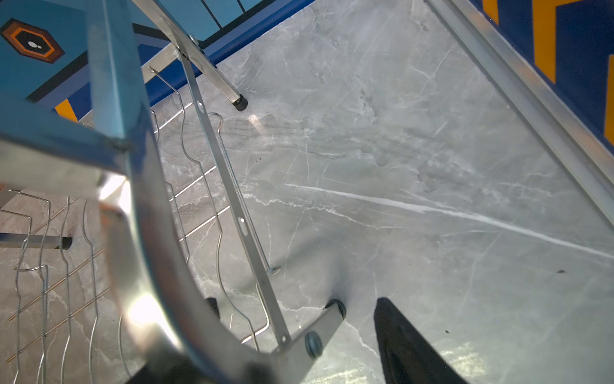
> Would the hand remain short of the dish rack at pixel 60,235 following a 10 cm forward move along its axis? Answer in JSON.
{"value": true}
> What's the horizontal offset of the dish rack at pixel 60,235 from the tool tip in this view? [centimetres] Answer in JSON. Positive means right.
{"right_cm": -34.4}
